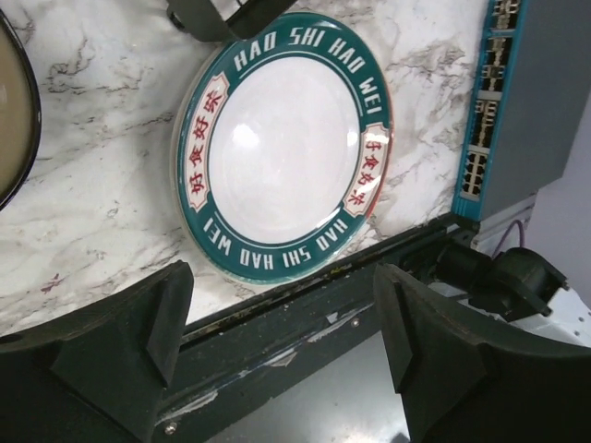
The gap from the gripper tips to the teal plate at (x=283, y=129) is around 16.0cm.
